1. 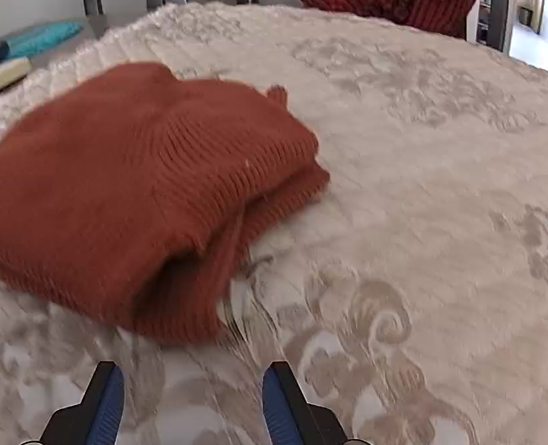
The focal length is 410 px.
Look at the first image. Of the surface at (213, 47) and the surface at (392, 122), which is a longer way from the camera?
the surface at (213, 47)
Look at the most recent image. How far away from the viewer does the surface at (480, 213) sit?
0.204 m
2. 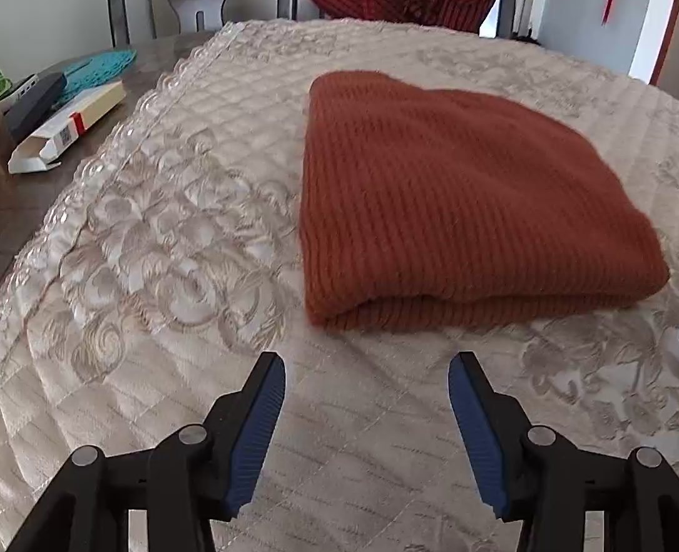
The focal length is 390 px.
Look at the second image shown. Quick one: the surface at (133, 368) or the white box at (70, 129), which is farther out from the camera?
the white box at (70, 129)
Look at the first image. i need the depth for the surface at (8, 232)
0.140 m
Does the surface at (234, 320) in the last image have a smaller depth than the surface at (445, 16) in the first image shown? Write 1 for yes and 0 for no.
1
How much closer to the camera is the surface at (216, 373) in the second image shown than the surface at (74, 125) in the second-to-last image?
0.056 m
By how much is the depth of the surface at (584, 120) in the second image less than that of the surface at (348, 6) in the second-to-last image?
0.378 m
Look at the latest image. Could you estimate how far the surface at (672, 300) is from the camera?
0.152 m
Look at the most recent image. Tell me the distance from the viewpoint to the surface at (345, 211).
0.140 m
